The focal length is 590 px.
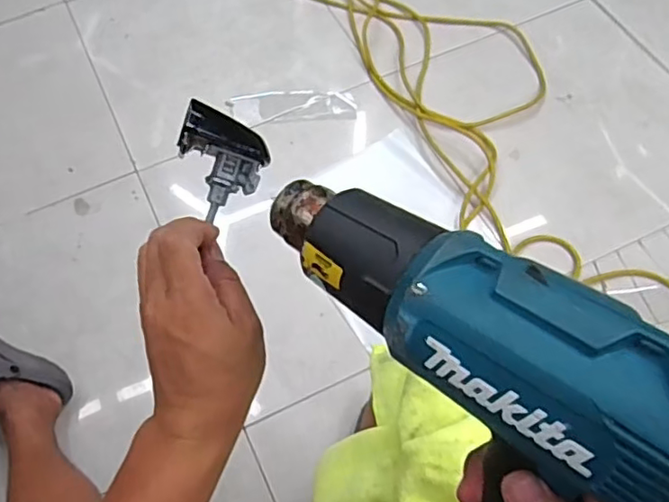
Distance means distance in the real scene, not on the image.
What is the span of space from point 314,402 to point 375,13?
36.72 inches

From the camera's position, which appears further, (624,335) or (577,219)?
(577,219)

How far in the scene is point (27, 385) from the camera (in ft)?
2.986

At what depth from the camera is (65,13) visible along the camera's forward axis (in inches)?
54.54

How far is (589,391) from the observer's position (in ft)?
0.738

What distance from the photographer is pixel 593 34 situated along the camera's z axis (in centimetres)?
148.0

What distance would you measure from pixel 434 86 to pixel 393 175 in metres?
0.270

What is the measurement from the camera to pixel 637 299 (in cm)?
113.7

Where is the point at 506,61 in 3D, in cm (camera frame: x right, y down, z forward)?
(38.7, -43.1, 139.1)

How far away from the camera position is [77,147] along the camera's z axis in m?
1.235

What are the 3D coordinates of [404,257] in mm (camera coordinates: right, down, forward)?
(31, 3, 277)

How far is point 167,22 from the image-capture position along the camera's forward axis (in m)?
1.411

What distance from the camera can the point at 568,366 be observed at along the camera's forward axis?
0.231 m

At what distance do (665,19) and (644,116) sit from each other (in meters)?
0.299

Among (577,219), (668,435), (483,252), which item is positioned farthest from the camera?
(577,219)

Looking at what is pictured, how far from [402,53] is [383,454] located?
1.076m

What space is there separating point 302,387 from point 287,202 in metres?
0.796

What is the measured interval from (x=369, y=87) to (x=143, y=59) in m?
0.532

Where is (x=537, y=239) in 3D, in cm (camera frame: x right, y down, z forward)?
(38.7, -2.3, 118.2)

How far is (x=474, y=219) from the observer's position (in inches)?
45.91

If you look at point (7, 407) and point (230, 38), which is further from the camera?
point (230, 38)

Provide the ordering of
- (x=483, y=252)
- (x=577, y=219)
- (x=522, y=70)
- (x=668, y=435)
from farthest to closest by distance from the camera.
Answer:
(x=522, y=70) → (x=577, y=219) → (x=483, y=252) → (x=668, y=435)

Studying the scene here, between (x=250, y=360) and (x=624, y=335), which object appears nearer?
(x=624, y=335)
